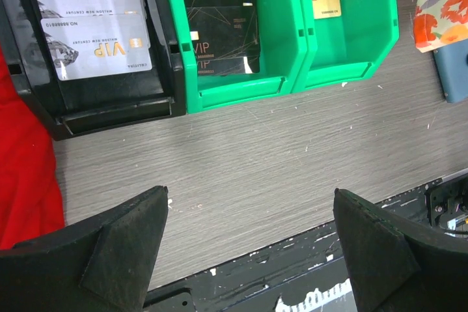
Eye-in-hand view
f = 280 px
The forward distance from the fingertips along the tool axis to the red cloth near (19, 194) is 1.7 inches.
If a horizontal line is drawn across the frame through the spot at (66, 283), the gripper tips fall above it.
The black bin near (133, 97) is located 7.6 inches from the end effector's fingertips.
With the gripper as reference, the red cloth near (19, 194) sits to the left.
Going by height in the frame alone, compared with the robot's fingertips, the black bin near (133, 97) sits higher.
